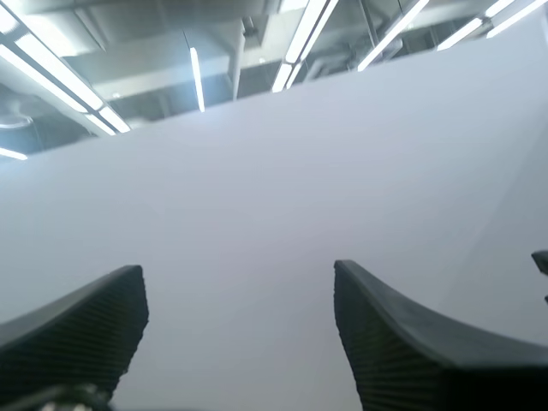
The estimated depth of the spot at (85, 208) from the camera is 61.5 cm.
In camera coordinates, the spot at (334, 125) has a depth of 65.0 cm.
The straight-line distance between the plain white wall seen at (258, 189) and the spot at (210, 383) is 33.6 cm.
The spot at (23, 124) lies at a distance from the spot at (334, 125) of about 280.9 cm.
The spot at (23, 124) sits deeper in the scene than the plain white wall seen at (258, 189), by 188.5 cm.
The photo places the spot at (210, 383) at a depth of 53.3 cm.
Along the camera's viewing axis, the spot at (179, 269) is 58.7 cm out.
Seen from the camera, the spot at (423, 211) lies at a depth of 61.1 cm.
